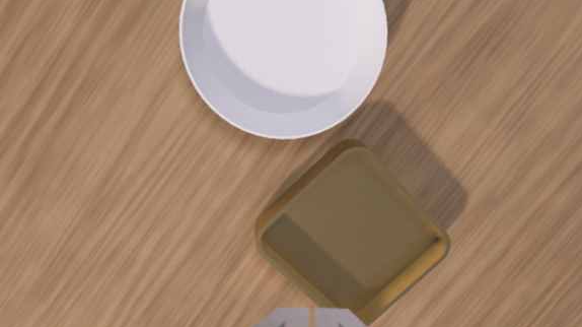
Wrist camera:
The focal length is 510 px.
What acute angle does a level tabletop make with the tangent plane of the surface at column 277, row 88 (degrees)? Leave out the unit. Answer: 0
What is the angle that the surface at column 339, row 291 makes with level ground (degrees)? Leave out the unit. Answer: 0
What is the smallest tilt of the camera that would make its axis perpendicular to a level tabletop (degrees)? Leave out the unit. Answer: 19
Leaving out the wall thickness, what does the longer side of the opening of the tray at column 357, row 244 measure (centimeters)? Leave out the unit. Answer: 13
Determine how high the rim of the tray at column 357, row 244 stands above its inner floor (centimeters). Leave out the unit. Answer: 2
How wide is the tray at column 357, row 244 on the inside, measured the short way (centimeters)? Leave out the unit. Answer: 12
